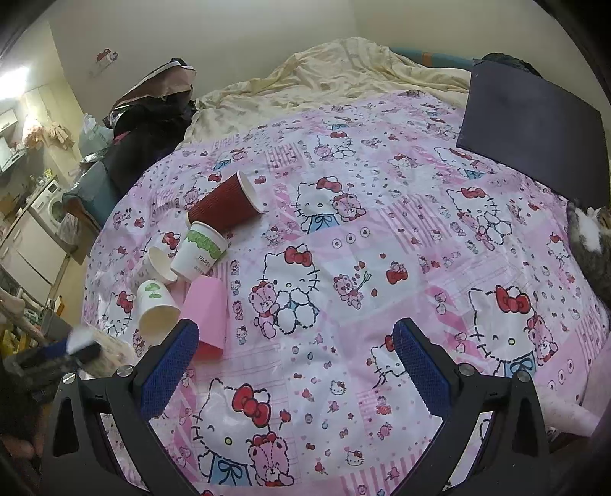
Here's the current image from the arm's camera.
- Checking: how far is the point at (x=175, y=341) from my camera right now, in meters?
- 0.088 meters
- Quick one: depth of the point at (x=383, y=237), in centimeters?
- 31.4 centimeters
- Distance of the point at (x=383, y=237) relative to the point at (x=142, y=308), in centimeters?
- 33.9 centimeters
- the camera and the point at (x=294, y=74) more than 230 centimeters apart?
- nope
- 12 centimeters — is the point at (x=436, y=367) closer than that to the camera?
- yep
